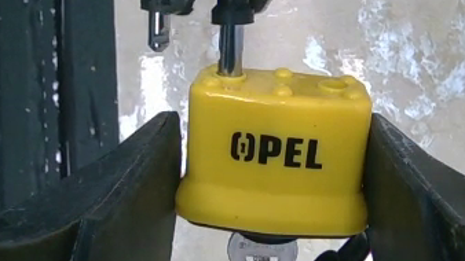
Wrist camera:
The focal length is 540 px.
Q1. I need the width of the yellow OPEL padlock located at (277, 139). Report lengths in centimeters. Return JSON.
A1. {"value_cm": 4.1}

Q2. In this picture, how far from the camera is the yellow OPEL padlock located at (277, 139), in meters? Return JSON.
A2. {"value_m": 0.126}

